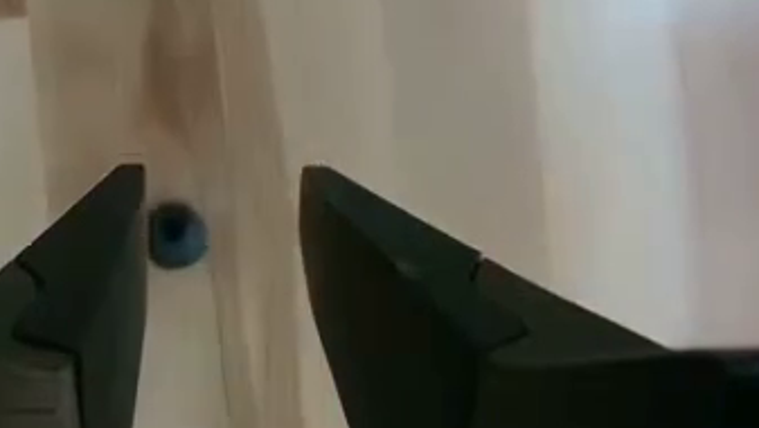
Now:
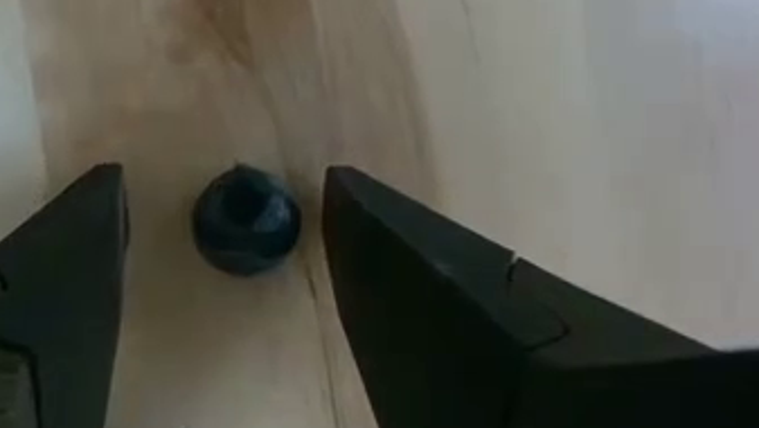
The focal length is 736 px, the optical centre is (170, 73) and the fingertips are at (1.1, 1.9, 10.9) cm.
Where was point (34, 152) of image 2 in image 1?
[40, 185]
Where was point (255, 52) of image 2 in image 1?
[185, 127]
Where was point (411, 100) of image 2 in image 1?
[280, 161]
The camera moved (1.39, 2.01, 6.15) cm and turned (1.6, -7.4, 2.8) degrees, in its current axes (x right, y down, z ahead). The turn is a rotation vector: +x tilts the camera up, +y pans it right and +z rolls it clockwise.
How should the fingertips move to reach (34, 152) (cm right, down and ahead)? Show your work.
In image 1: (40, 185)
Lens distortion: small
Without the rotation = (40, 185) rotated by (-1.6, 7.4, -2.8) degrees = (142, 208)
Parallax in x = 142 - 34 = 108 px
Pixels from centre = 142 - 170 = -28 px
Depth = (focal length · move right - pixels from centre · move ahead) / parallax = (736 · 1.39 - (-28) · 6.15) / 108 = (1023.04 - (-172.2)) / 108 = 1195.24 / 108 = 11.1 cm
Right of the camera = (x - centre x) · depth / focal length = (34 - 170) · 11.1 / 736 = -2.1 cm
Down from the camera = (y - centre y) · depth / focal length = (152 - 73) · 11.1 / 736 = 1.2 cm
Offset = (right, down, depth) - fingertips = (-2.1, 1.2, 11.1) - (1.1, 1.9, 10.9) = (-3.2, -0.7, 0.2) cm
Would closing now pinch that exact spot? maybe
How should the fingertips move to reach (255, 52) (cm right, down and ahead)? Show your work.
In image 1: (185, 127)
Lens distortion: small
Without the rotation = (185, 127) rotated by (-1.6, 7.4, -2.8) degrees = (284, 145)
Parallax in y = 145 - 52 = 93 px
Pixels from centre = 145 - 73 = 72 px
Depth = (focal length · move down - pixels from centre · move ahead) / parallax = (736 · 2.01 - 72 · 6.15) / 93 = (1479.36 - 442.8) / 93 = 1036.56 / 93 = 11.1 cm
Right of the camera = (x - centre x) · depth / focal length = (255 - 170) · 11.1 / 736 = 1.3 cm
Down from the camera = (y - centre y) · depth / focal length = (52 - 73) · 11.1 / 736 = -0.3 cm
Offset = (right, down, depth) - fingertips = (1.3, -0.3, 11.1) - (1.1, 1.9, 10.9) = (0.2, -2.2, 0.2) cm
Would closing now pinch that exact spot? no
